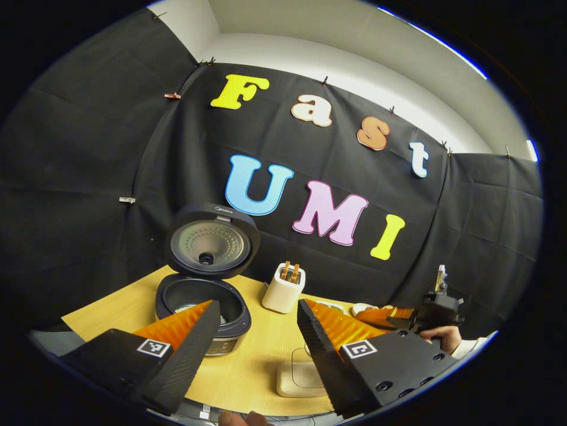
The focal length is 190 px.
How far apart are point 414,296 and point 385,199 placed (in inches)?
30.55

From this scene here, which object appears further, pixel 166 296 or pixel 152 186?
pixel 152 186

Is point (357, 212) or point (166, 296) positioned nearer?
point (166, 296)

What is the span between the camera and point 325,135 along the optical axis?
0.976 m

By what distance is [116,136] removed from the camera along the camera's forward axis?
580 millimetres

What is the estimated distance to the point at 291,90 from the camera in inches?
37.48

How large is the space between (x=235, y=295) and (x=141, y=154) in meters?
0.986

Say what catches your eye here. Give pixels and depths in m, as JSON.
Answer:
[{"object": "white toaster", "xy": [284, 288], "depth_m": 0.663}, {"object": "dark rice cooker", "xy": [238, 311], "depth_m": 0.415}]

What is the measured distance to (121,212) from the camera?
2.479 ft

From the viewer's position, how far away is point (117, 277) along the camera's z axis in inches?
29.02

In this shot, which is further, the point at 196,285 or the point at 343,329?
the point at 196,285

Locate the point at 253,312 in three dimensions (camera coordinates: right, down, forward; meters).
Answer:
(-0.105, 0.430, 0.628)

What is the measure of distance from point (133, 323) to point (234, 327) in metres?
0.301

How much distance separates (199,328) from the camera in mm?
88

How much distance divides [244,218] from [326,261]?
0.732 m

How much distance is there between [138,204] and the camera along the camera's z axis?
847 mm

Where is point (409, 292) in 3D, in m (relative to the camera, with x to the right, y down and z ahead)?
(0.868, 0.590, 0.966)

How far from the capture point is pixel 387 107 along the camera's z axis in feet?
3.256
